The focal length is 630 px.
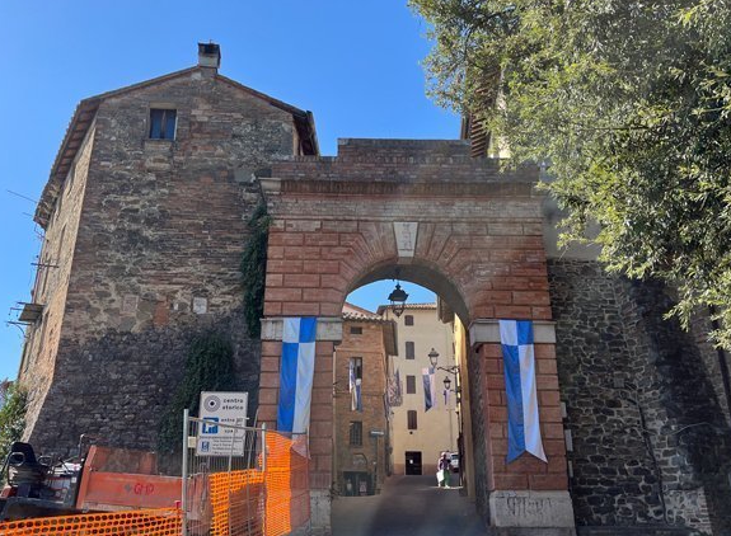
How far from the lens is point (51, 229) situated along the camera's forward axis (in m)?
21.7

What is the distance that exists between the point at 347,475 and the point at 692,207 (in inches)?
1009

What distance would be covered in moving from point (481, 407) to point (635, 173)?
7.60m

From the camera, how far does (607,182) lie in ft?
27.2

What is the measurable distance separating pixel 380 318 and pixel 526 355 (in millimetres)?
21588

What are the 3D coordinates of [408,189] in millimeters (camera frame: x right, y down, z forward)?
(957, -1725, 13940)

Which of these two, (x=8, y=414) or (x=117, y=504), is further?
(x=8, y=414)

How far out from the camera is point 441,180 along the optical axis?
1390cm

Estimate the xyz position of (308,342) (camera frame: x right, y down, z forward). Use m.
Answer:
(-1.15, 1.50, 12.82)

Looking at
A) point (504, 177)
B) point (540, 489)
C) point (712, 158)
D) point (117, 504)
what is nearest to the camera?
point (712, 158)

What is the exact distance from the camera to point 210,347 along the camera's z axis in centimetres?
1533

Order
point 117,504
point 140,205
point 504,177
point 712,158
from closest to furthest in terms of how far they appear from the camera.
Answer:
1. point 712,158
2. point 117,504
3. point 504,177
4. point 140,205

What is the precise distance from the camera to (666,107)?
731 centimetres

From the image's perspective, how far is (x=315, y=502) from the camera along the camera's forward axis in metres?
11.6

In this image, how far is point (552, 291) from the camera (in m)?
14.4

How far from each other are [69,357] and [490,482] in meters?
10.3

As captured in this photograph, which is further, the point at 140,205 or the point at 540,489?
the point at 140,205

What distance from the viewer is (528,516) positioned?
11552 millimetres

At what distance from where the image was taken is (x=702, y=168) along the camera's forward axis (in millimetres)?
7007

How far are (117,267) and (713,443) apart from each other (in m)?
14.2

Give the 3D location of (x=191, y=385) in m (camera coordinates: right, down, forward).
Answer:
(-4.09, 2.76, 14.95)

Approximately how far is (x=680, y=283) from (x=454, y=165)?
5438 millimetres

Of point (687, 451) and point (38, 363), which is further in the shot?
point (38, 363)
